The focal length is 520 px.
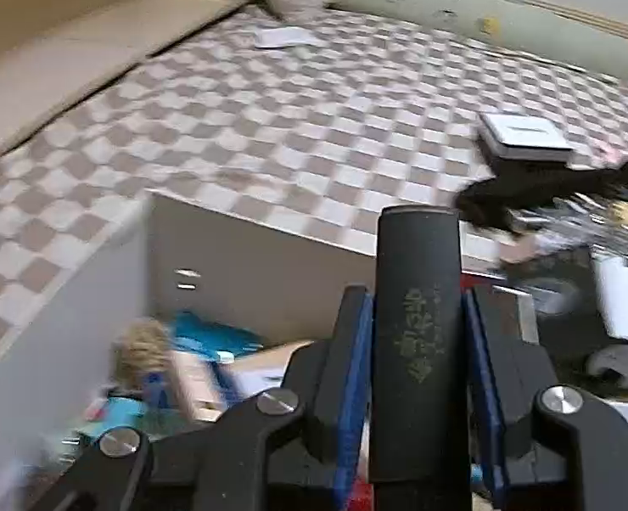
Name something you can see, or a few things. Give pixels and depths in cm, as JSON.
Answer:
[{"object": "white container", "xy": [215, 242], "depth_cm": 35.0}, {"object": "bolster", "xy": [505, 21], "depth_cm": 105.3}]

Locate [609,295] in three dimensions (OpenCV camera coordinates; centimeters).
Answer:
(25.6, 4.3, 40.6)

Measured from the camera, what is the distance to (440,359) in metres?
0.110

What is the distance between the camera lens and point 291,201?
561 millimetres

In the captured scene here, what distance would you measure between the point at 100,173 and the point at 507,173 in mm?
500

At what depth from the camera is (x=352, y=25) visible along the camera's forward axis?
103.6 centimetres

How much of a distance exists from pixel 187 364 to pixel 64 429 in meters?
0.095

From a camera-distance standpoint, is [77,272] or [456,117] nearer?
[77,272]

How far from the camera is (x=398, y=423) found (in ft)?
0.349

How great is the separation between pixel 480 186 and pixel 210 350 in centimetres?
37.7

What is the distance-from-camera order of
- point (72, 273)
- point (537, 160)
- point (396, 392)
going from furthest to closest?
point (537, 160), point (72, 273), point (396, 392)

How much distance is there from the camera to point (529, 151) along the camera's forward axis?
24.77 inches

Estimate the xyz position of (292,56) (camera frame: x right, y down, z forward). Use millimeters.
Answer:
(-45, -340, 858)

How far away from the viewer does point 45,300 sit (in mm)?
249

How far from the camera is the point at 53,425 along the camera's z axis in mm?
275

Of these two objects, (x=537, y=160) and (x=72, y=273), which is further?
(x=537, y=160)

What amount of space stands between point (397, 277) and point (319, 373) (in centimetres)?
3.7

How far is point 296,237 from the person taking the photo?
330mm
